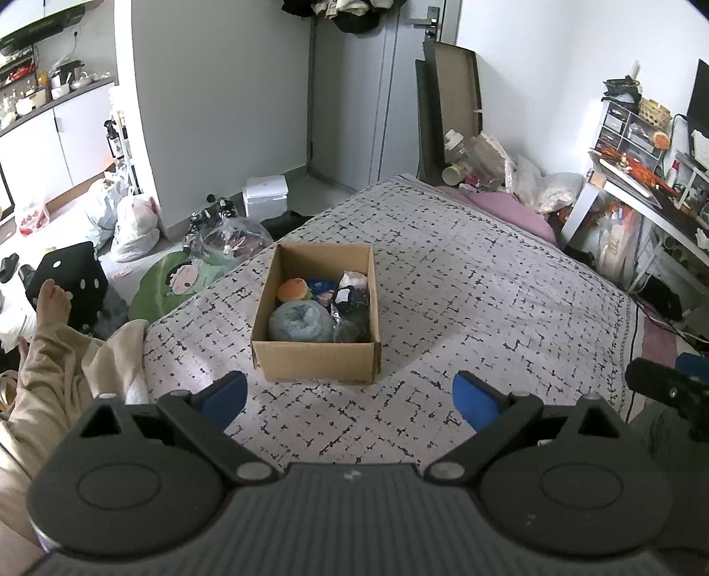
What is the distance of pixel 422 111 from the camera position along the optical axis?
2.677ft

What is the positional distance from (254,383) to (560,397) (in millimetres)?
445

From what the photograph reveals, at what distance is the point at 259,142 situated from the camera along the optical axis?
56.96 inches

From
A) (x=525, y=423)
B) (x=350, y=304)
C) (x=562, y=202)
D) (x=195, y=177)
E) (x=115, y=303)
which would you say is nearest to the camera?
(x=525, y=423)

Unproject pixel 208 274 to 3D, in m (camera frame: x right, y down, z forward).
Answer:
(-0.537, -0.080, 1.174)

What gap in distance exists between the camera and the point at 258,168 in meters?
1.525

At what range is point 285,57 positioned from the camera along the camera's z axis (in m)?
1.242

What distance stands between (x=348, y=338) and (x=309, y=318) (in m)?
0.057

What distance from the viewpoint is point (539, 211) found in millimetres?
822

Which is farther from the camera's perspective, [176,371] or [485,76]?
[485,76]

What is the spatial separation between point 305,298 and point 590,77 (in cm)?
111.4

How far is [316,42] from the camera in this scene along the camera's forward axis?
1.272 meters

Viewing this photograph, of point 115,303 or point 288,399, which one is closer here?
point 288,399

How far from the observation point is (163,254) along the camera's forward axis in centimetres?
125.0

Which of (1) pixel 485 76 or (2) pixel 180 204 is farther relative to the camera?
(2) pixel 180 204

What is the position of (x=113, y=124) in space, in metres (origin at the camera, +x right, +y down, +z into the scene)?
(-1.073, -0.777, 1.055)

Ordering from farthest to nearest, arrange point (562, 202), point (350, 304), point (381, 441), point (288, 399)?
1. point (562, 202)
2. point (350, 304)
3. point (288, 399)
4. point (381, 441)

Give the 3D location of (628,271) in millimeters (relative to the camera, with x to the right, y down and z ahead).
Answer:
(901, -78, 790)

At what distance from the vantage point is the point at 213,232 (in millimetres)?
1181

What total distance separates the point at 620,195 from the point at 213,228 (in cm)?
129.9

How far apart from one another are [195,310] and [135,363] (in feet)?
0.444

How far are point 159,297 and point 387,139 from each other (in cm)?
116.6

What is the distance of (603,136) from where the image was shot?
2.195ft
